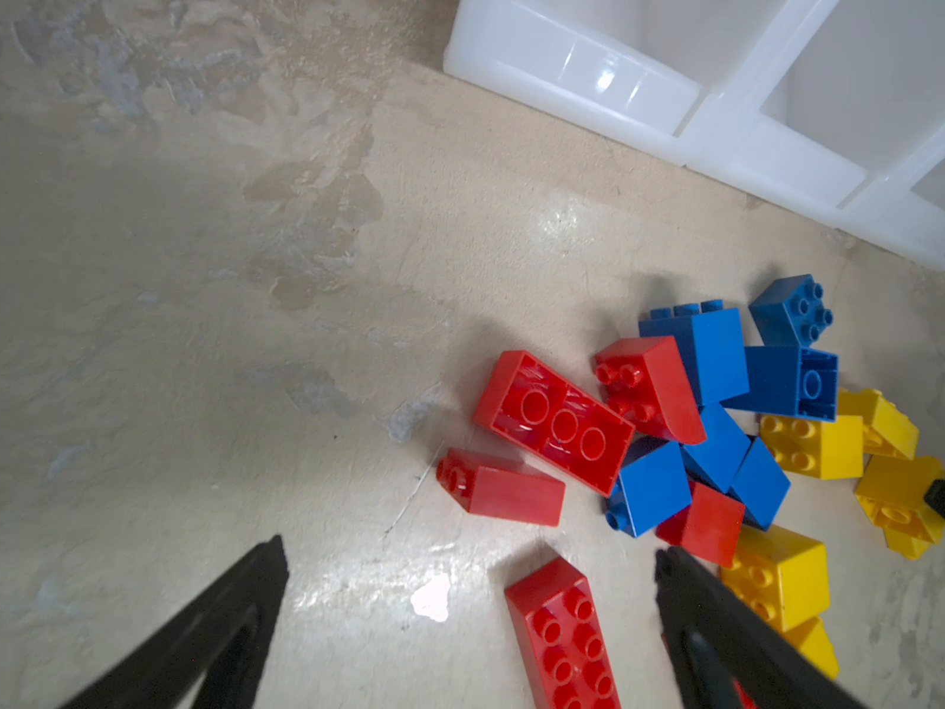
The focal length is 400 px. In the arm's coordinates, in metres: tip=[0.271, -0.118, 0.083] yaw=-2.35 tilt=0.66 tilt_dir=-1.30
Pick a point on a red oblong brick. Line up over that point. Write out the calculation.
Red oblong brick: at (563, 633)
Where the gripper would land: (406, 495)
Error right in the picture ≈ 0.063 m
Error up in the picture ≈ -0.055 m
Picture right, in the arm's axes = (cos(yaw), sin(yaw)) = (cos(-2.35), sin(-2.35)) = (-0.703, -0.711)
Picture up, in the arm's axes = (-sin(yaw), cos(yaw)) = (0.711, -0.703)
Move = error right · picture right + error up · picture up = 0.063 · (-0.703, -0.711) + (-0.055) · (0.711, -0.703) = (-0.083, -0.006) m
New position = tip + move = (0.271, -0.118) + (-0.083, -0.006) = (0.188, -0.124) m
Length of the move = √((-0.083)² + (-0.006)²) = 0.083 m
Lined up already (within 0.02 m)? 0.083 ≥ 0.02, so no
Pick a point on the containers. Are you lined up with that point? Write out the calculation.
Containers: at (722, 111)
Where the gripper would land: (406, 495)
Error right in the picture ≈ 0.120 m
Error up in the picture ≈ 0.148 m
Picture right, in the arm's axes = (cos(yaw), sin(yaw)) = (cos(-2.35), sin(-2.35)) = (-0.703, -0.711)
Picture up, in the arm's axes = (-sin(yaw), cos(yaw)) = (0.711, -0.703)
Move = error right · picture right + error up · picture up = 0.120 · (-0.703, -0.711) + 0.148 · (0.711, -0.703) = (0.021, -0.189) m
New position = tip + move = (0.271, -0.118) + (0.021, -0.189) = (0.292, -0.307) m
Length of the move = √(0.021² + (-0.189)²) = 0.190 m
Lined up (within 0.02 m)? 0.190 ≥ 0.02, so no
